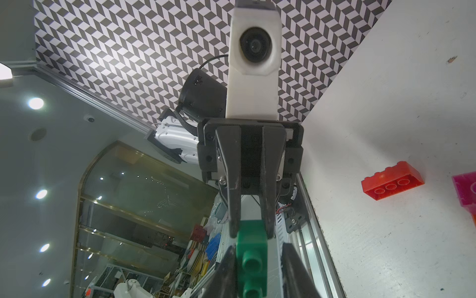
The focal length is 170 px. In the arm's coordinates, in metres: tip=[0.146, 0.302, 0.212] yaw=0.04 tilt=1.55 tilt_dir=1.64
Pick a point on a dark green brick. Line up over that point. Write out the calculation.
Dark green brick: at (251, 241)
Going straight down, the gripper lands: below the picture
Offset right in the picture ≈ 0.012 m
Offset up in the picture ≈ -0.005 m, after correcting for the viewing angle (in raw pixels, the point is above the landing spot)
Picture right, in the arm's axes = (cos(yaw), sin(yaw)) = (cos(0.04), sin(0.04)) = (0.999, 0.040)
Picture up, in the arm's axes = (-sin(yaw), cos(yaw)) = (-0.040, 0.999)
Move = offset right × picture right + offset up × picture up = 0.012 × (0.999, 0.040) + (-0.005) × (-0.040, 0.999) = (0.012, -0.005) m
Target = tip + move = (0.146, 0.302) + (0.012, -0.005) = (0.158, 0.297) m
Distance to move = √(0.012² + (-0.005)²) = 0.013 m
Already lined up (within 0.02 m)? 0.013 < 0.02, so yes
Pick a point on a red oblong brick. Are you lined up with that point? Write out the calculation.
Red oblong brick: at (393, 184)
Going straight down, the gripper lands: below the picture
Offset right in the picture ≈ 0.066 m
Offset up in the picture ≈ 0.121 m
Picture right, in the arm's axes = (cos(yaw), sin(yaw)) = (cos(0.04), sin(0.04)) = (0.999, 0.040)
Picture up, in the arm's axes = (-sin(yaw), cos(yaw)) = (-0.040, 0.999)
Move = offset right × picture right + offset up × picture up = 0.066 × (0.999, 0.040) + 0.121 × (-0.040, 0.999) = (0.061, 0.124) m
Target = tip + move = (0.146, 0.302) + (0.061, 0.124) = (0.207, 0.426) m
Distance to move = √(0.061² + 0.124²) = 0.138 m
Lined up (within 0.02 m)? 0.138 ≥ 0.02, so no
